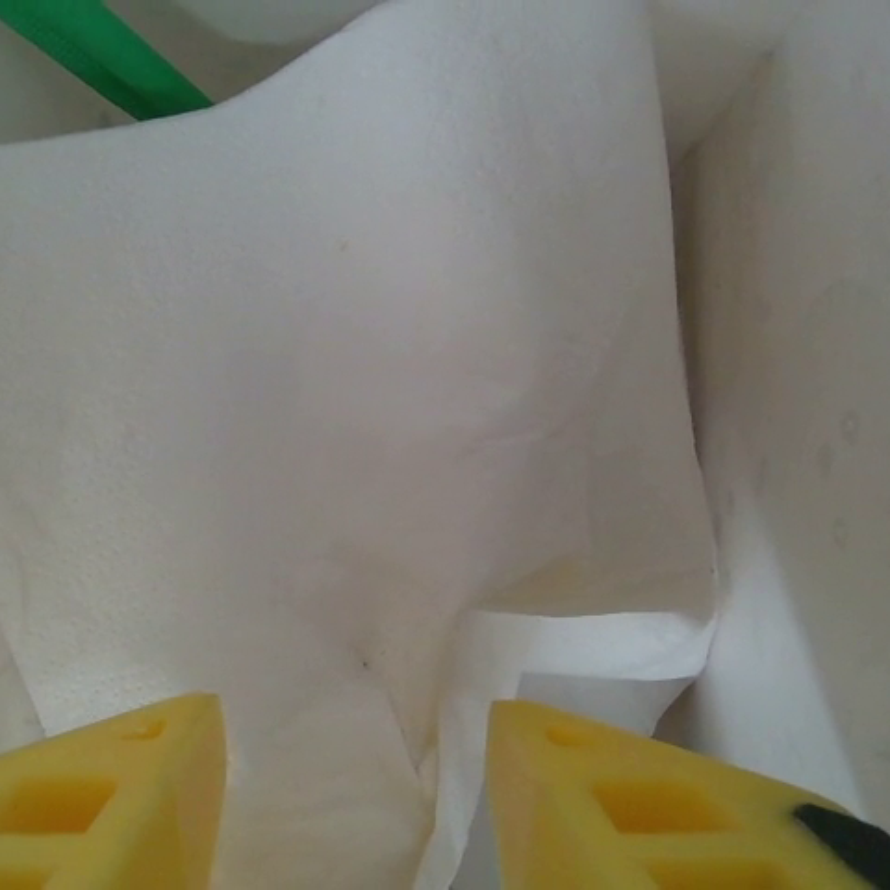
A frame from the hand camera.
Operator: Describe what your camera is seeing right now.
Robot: Between my two yellow gripper fingers I see a crumpled sheet of thin white material lying against pale surfaces, with a green strip at the upper left.
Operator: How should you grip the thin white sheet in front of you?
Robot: Gently pinch a raised fold.
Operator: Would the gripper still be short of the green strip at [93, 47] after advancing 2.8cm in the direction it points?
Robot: Yep
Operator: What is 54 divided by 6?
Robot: 54 divided by 6 is 9.
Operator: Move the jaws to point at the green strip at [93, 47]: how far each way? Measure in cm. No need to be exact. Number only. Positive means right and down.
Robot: (-4, -8)
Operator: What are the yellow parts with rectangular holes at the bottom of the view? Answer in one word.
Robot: Gripper
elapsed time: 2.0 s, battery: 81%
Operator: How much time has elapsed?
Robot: 2.0 s
